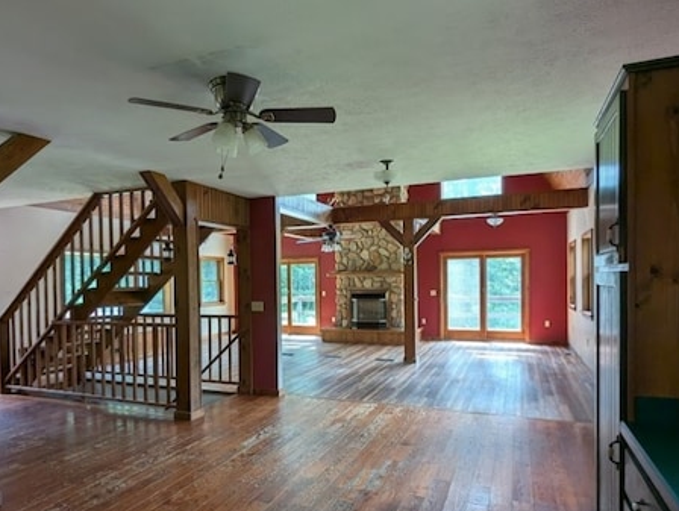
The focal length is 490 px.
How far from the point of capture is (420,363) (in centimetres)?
840

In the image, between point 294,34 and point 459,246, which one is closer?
point 294,34

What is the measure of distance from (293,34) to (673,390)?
2.09 metres

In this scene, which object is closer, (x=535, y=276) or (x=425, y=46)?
(x=425, y=46)

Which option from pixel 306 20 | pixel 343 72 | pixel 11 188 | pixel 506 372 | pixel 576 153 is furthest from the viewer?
pixel 506 372

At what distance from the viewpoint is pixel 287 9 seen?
6.49 feet

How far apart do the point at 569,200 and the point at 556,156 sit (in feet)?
10.4

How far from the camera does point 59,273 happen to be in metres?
7.23

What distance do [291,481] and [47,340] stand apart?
432cm

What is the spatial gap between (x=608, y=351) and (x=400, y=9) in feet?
5.48

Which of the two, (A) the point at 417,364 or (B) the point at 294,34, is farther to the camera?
(A) the point at 417,364

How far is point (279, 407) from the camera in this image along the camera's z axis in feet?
17.8

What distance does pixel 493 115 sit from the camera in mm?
3350

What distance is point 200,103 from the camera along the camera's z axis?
9.60 ft

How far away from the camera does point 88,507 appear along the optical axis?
2.88 metres

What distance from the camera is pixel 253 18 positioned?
203cm

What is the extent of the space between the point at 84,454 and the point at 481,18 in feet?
13.6

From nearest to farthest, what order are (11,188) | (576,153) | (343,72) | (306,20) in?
(306,20) < (343,72) < (576,153) < (11,188)

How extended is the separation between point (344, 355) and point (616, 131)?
7727 millimetres

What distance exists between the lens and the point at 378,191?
9540mm

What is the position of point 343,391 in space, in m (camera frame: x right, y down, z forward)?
(0.04, 1.77, 6.19)

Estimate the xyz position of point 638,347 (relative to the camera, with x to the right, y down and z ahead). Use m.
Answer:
(1.13, 0.36, 1.90)

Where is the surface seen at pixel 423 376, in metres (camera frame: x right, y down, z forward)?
(1.24, 1.82, 7.20)
